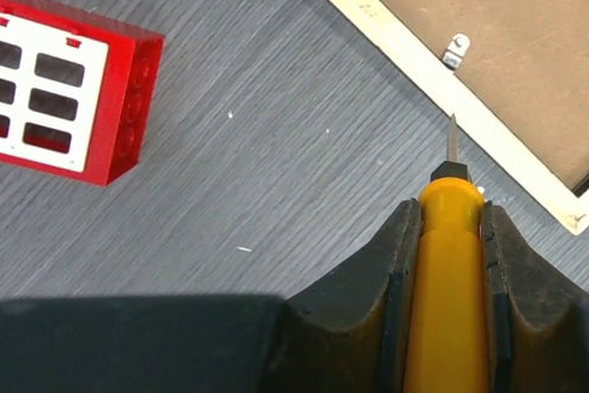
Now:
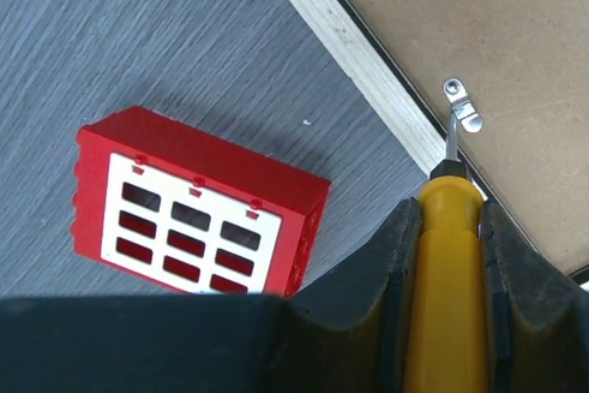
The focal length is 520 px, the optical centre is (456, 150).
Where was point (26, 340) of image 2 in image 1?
on the gripper
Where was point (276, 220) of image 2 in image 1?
[103, 46]
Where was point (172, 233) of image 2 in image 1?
out of view
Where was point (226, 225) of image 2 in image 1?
[41, 58]
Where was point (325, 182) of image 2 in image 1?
[157, 33]
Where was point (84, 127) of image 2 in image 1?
out of view
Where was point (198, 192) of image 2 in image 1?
[4, 20]
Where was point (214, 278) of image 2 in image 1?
[28, 127]
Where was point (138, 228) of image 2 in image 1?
out of view
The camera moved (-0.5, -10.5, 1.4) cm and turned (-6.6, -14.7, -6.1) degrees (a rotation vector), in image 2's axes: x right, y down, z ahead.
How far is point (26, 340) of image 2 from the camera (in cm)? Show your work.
Match in image 1: it moves with the camera, so can't triangulate
Estimated depth ≈ 3.2 cm
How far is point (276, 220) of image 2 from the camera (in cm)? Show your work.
Match in image 1: (103, 46)
Lens distortion: small
Without the rotation = (103, 46) rotated by (6.6, 14.7, 6.1) degrees = (279, -29)
Shift in y = -29 − 220 = -249 px
Pixels from centre = -29 − 150 = -179 px
Depth = (focal length × move down − pixels from centre × move ahead) / shift = (520 × (-10.5) − (-179) × 1.4) / (-249) = (-5460 − (-250.6)) / (-249) = -5209.4 / (-249) = 20.9 cm
